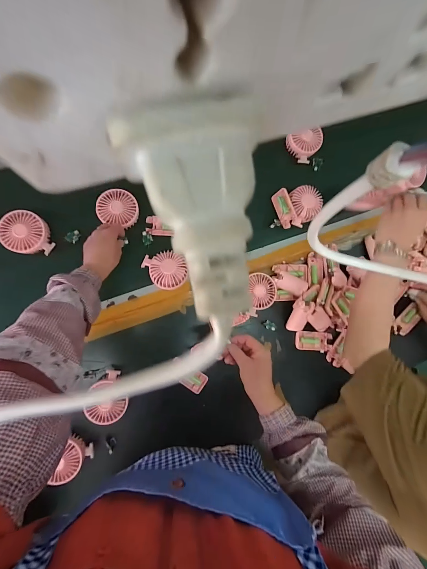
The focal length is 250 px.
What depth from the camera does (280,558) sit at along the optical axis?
0.647 ft

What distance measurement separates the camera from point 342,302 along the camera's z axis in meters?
0.625

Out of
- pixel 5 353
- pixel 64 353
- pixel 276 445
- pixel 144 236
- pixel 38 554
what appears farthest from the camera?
pixel 144 236

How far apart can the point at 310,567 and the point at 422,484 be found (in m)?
0.337

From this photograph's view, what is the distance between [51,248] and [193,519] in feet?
1.844

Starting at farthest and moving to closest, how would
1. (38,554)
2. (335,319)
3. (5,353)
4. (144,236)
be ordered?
(335,319), (144,236), (5,353), (38,554)

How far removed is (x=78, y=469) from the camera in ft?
1.690

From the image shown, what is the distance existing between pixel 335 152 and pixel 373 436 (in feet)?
2.153

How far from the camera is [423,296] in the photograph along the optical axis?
2.159ft

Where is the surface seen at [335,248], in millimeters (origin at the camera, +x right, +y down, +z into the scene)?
(330, -98, 678)

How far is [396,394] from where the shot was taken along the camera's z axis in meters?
0.429

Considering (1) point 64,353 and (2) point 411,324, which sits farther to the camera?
(2) point 411,324

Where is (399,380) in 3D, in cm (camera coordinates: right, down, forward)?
(31.9, 16.5, 43.0)

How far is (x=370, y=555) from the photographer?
9.90 inches

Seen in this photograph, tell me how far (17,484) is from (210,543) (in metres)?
0.167

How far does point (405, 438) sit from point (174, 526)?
1.315 ft

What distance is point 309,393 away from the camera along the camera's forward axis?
28.22 inches

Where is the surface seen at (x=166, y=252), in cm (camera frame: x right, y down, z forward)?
(-10.9, -7.4, 57.6)

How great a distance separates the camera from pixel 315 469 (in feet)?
1.174

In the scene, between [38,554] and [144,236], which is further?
[144,236]

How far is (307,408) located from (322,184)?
0.632 metres

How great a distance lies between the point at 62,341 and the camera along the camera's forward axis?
337mm

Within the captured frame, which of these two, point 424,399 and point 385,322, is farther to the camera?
point 385,322
